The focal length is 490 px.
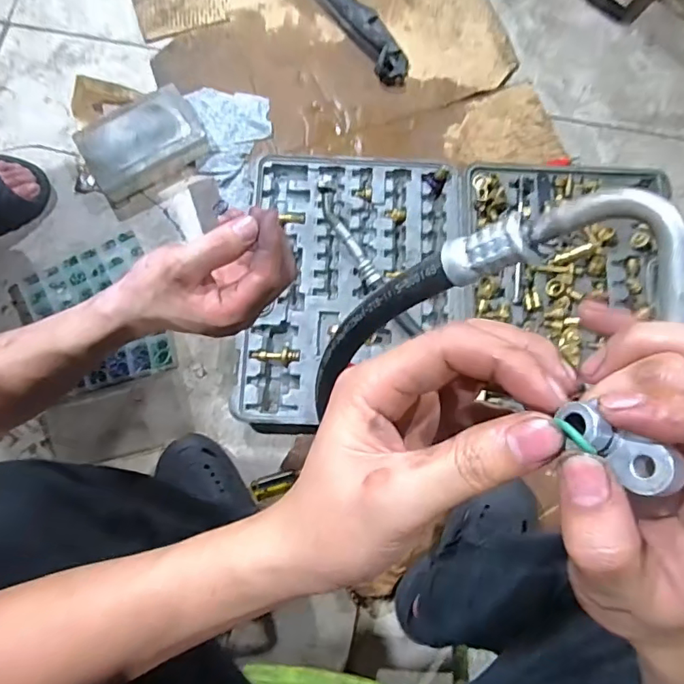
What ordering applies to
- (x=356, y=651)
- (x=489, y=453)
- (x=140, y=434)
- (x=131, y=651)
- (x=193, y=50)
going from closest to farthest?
1. (x=489, y=453)
2. (x=131, y=651)
3. (x=356, y=651)
4. (x=140, y=434)
5. (x=193, y=50)

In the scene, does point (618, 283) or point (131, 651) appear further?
point (618, 283)

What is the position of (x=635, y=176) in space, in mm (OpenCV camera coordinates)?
(497, -278, 830)

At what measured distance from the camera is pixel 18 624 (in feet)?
0.71

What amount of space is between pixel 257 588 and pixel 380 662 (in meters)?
0.62

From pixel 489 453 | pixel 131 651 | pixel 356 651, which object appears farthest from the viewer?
pixel 356 651

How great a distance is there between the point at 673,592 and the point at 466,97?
3.126 ft

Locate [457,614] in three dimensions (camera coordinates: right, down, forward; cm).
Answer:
(13.1, 30.8, 54.3)

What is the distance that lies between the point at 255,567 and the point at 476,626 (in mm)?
422

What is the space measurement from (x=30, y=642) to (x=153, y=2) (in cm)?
112.3

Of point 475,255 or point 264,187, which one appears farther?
point 264,187

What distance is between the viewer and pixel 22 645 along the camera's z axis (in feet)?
0.69

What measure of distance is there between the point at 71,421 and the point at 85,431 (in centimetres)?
3.0

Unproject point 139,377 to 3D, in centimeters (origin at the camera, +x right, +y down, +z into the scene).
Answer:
(-31.5, 5.7, 77.8)

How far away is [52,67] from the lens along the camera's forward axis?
0.94 meters

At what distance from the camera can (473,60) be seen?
0.94 meters

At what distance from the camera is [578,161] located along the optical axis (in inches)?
35.16

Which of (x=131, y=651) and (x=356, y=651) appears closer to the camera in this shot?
(x=131, y=651)

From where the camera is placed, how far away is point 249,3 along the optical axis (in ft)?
3.21

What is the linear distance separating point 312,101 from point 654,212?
2.810 feet

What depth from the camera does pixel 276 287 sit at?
35.9cm

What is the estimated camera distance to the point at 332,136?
90.2 centimetres

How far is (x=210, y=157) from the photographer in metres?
0.88
